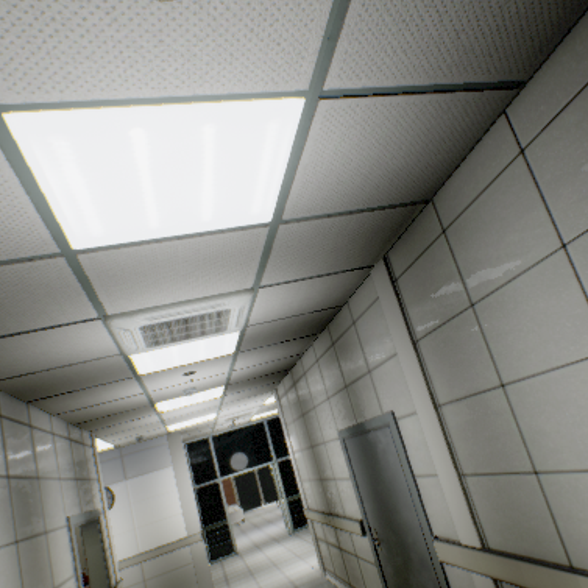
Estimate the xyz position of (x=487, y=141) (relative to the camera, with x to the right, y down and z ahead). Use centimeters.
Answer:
(98, -77, 242)

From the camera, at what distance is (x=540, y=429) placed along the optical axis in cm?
242

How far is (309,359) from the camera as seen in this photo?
21.6 feet

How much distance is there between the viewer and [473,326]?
9.30 feet

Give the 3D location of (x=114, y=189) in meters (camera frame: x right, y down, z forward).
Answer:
(-0.70, -0.41, 2.11)

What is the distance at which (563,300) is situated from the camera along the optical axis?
2.11 metres

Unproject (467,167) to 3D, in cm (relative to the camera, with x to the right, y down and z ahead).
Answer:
(95, -68, 262)

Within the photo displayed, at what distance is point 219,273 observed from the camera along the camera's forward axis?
3.24m

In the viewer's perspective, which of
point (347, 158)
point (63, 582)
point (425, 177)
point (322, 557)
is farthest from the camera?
point (322, 557)

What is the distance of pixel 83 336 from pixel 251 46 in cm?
271

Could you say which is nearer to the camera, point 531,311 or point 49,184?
point 49,184

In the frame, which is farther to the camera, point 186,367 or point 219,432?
point 219,432

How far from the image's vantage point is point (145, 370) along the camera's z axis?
5.15 metres

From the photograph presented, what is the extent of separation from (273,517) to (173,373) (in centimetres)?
1606

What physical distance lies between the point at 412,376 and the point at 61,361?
2.70m

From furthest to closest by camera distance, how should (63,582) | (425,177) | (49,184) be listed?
(63,582)
(425,177)
(49,184)

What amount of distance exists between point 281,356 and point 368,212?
12.4 feet

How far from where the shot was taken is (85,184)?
2.04 metres

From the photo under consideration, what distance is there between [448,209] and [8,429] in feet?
13.0

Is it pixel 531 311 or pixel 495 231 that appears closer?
pixel 531 311

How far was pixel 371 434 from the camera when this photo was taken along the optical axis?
190 inches

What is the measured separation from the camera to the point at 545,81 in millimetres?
1996

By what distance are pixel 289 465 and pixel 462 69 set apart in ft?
46.5
